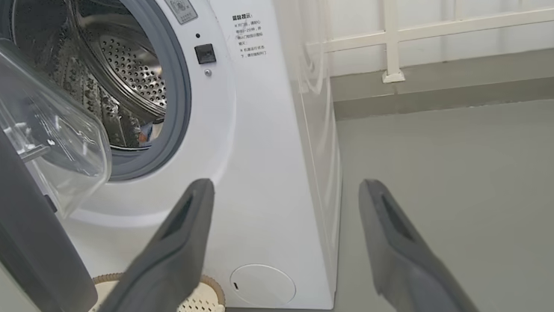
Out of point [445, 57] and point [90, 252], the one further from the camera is point [445, 57].
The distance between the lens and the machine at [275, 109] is 42.5cm.
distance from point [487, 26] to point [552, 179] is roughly 52.1cm
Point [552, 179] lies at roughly 77.1cm from the camera.
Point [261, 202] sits 50.9cm from the camera.
